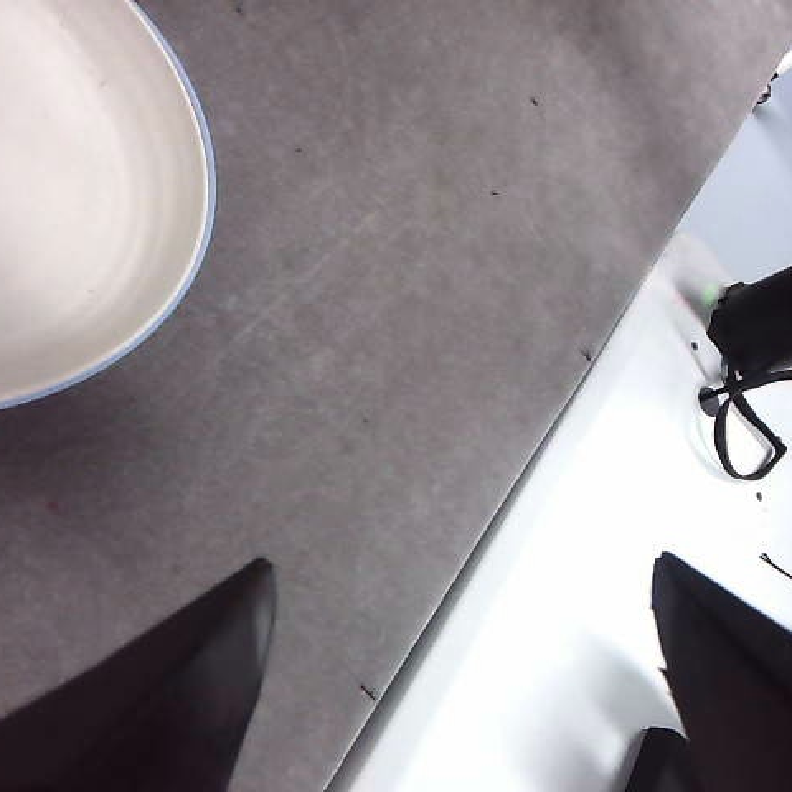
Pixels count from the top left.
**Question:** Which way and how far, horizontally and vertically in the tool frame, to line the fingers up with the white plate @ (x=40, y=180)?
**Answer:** left 15.6cm, up 4.9cm

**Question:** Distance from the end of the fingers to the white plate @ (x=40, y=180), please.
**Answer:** 24.4cm

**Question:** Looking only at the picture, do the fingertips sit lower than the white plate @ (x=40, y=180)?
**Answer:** yes

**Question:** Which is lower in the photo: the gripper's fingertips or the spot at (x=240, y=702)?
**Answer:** the spot at (x=240, y=702)

